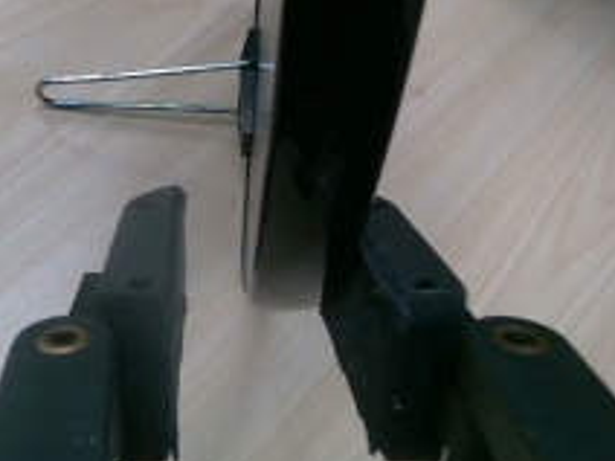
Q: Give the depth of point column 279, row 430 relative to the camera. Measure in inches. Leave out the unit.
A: 7.1
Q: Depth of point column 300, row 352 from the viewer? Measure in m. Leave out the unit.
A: 0.194
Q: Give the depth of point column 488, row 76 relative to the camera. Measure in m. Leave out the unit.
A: 0.279
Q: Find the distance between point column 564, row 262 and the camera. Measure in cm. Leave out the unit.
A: 24.3
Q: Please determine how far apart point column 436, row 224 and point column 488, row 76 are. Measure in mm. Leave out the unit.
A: 83
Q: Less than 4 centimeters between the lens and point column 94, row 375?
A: No.
